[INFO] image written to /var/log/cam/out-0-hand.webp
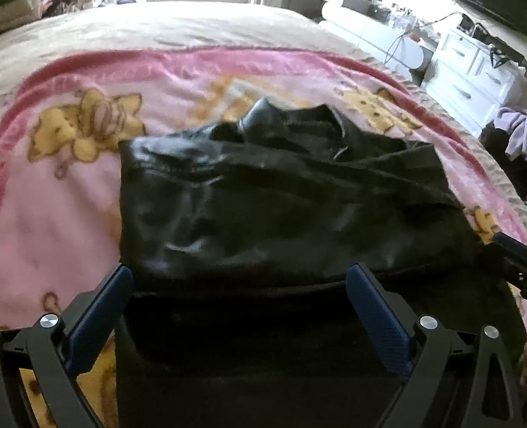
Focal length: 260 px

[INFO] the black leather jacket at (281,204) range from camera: 0.239 m
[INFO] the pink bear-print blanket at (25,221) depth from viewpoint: 0.199 m
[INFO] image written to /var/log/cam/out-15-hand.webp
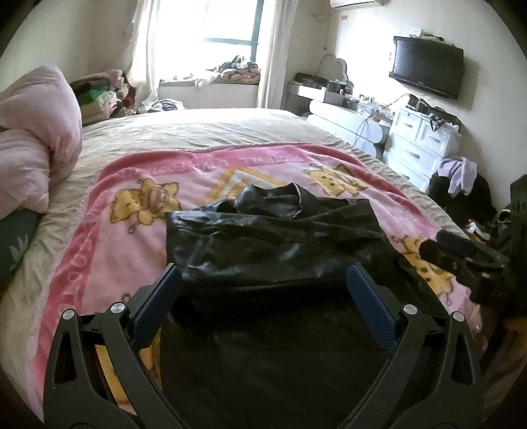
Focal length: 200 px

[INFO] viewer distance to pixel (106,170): 0.522 m
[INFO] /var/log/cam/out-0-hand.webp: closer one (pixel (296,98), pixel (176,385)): Pixel (176,385)
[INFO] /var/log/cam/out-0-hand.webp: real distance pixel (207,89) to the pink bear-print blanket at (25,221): 0.359 m
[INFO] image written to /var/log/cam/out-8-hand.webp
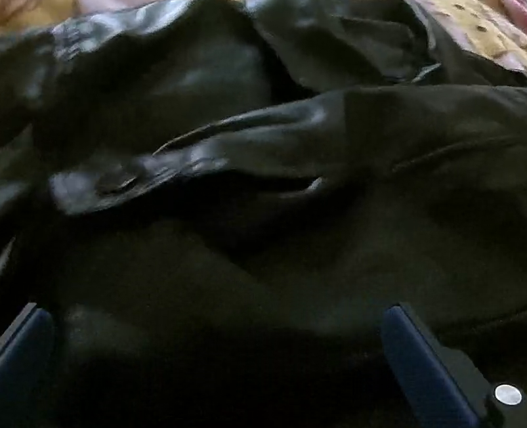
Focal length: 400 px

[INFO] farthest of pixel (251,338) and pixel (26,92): Pixel (26,92)
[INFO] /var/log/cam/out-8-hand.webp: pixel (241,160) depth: 0.156 m
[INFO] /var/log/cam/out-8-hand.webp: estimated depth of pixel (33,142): 0.159 m
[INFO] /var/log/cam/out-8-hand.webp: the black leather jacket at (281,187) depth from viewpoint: 0.162 m
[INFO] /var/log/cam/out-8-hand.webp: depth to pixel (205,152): 0.154 m
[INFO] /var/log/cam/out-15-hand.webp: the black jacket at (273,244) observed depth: 0.342 m
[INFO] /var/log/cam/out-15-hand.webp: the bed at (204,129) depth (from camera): 0.996 m
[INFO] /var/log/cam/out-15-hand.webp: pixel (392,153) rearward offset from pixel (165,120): 0.250 m
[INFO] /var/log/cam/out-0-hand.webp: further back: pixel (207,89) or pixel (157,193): Pixel (207,89)
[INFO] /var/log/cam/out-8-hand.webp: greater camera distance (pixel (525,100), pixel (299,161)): Pixel (525,100)
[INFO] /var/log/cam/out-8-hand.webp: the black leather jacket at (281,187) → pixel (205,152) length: 0.033 m
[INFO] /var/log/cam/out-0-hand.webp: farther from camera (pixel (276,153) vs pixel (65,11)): Pixel (65,11)
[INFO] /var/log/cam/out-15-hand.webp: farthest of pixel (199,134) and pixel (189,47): Pixel (189,47)
